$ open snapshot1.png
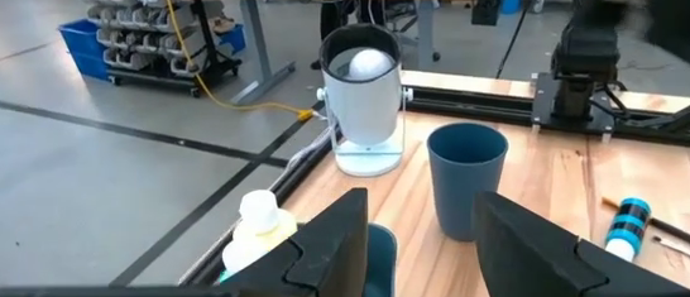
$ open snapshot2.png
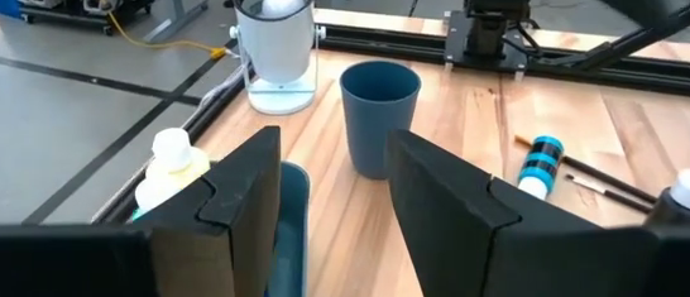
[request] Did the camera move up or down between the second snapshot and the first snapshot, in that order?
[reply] up
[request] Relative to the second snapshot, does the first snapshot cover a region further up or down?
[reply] up
